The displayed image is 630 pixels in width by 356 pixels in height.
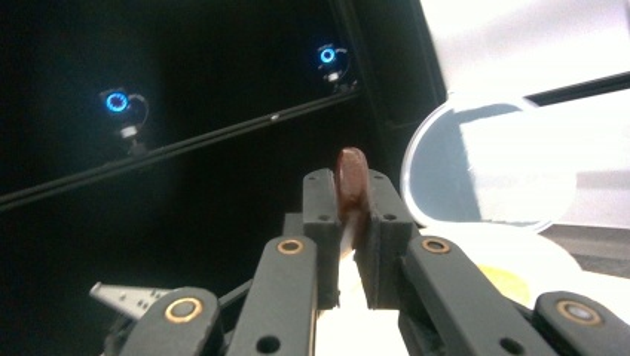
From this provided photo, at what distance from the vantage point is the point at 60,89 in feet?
3.208

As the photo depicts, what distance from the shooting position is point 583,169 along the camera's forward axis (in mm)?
1488

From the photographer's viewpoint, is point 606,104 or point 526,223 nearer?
point 526,223

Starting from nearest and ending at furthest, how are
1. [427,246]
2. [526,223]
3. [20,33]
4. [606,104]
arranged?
[427,246] < [526,223] < [20,33] < [606,104]

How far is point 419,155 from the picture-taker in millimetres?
356

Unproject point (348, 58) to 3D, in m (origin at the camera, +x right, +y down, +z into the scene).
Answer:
(0.162, -0.567, 1.537)

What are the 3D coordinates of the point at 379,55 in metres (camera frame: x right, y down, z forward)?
(0.305, -0.571, 1.508)

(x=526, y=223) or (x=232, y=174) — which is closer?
(x=526, y=223)

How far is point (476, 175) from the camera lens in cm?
30.0

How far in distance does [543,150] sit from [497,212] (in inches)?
2.51

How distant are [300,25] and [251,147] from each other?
1.933 feet

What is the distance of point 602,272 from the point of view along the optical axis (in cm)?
133.1

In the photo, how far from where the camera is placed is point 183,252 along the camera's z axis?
118.0 centimetres

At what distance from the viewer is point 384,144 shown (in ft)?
5.064

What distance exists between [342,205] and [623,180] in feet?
6.142

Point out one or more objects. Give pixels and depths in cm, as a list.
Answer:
- spoon handle (351, 174): 9.0 cm
- lid (491, 162): 28.7 cm

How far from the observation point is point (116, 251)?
3.520 ft

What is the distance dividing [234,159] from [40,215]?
0.617 meters
